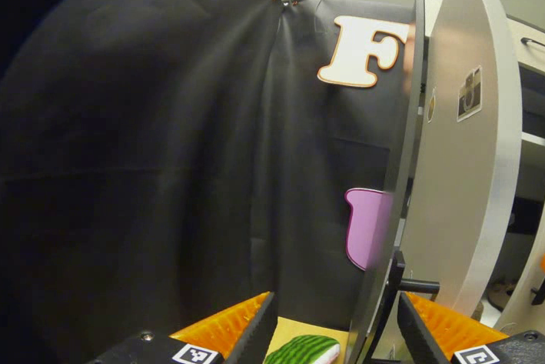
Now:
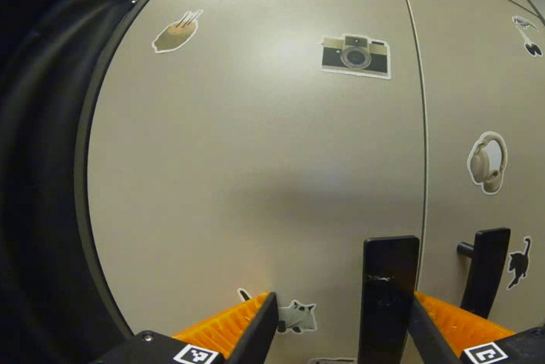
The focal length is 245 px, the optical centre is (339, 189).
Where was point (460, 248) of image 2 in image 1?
out of view
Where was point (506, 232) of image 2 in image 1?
out of view
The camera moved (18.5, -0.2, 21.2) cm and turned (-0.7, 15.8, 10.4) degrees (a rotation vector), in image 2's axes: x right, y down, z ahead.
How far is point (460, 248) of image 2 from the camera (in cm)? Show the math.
Same point in image 1: out of view, so can't triangulate
Depth by eye ~ 15.2 cm
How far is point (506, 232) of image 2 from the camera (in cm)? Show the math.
Same point in image 1: out of view, so can't triangulate
Depth by eye ~ 12.2 cm
